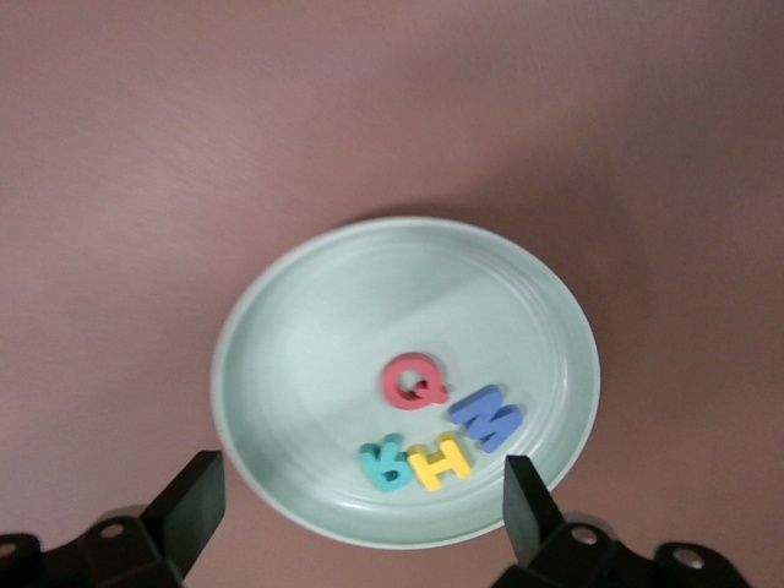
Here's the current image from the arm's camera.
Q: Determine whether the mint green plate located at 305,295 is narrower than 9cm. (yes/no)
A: no
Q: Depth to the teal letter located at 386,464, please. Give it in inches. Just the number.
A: 11.1
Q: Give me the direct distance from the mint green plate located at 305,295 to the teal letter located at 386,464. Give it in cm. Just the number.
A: 11.3
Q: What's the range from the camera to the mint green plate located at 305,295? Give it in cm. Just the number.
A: 24.8
